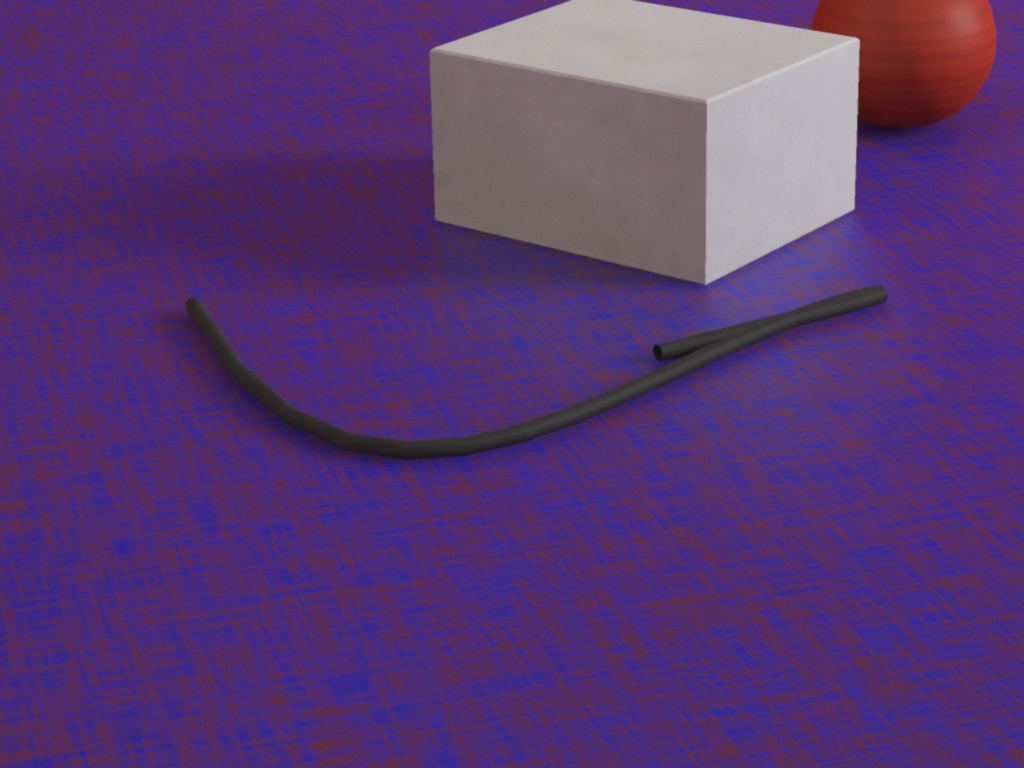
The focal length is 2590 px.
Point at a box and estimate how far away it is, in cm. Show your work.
Location: (645, 134)
Edge pixels: (431, 103), (854, 174)
Apparent size = sqrt((854 - 431)^2 + (174 - 103)^2) = 429 px
True size ≈ 12.9 cm
Distance from the camera = focal length * true size / apparent size = 2590 * 12.9 / 429 = 77.9 cm
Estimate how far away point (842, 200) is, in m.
0.784
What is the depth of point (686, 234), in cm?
73.1
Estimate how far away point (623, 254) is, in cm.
74.8
